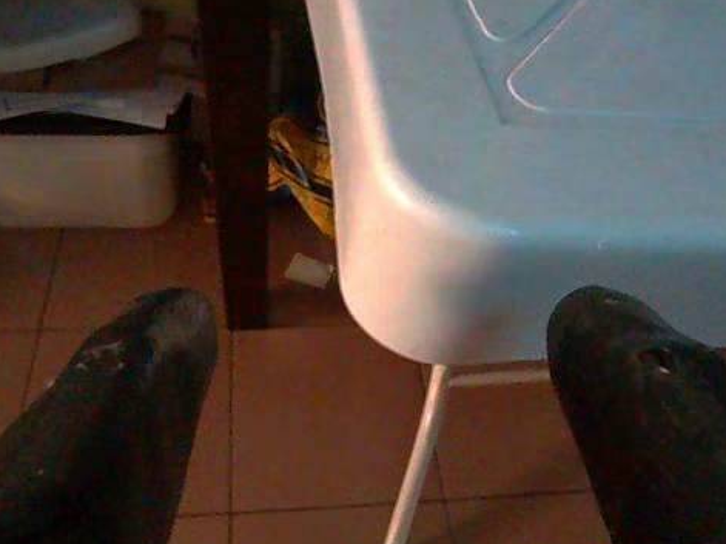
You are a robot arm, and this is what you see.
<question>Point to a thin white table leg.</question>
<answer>410,469</answer>
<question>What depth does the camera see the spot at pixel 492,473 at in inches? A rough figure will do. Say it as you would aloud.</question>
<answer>thirty-two inches</answer>
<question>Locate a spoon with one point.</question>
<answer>not visible</answer>
